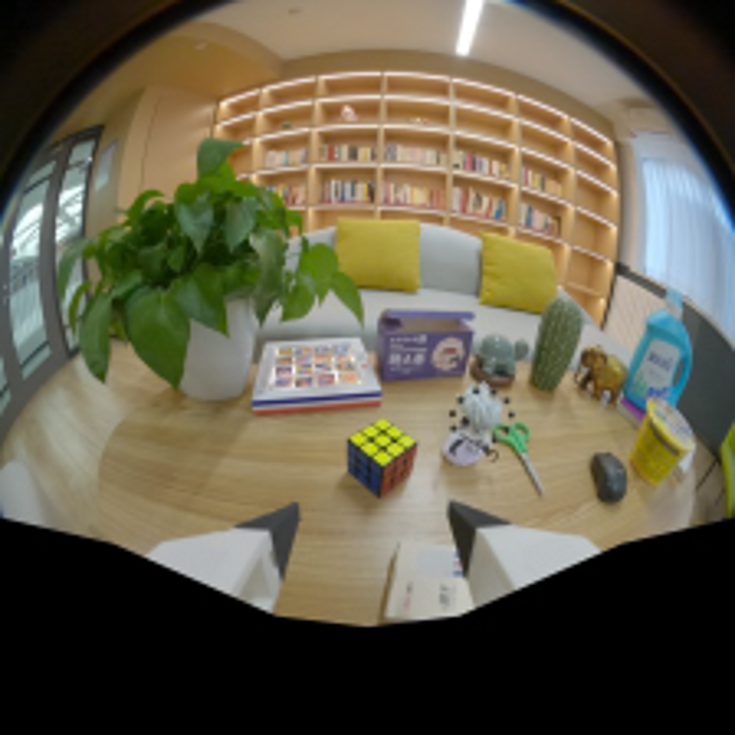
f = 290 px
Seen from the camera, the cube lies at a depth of 10.7 inches.
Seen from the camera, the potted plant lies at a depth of 9.7 inches.
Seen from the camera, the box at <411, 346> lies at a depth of 17.9 inches.
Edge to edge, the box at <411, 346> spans 4.2 inches.
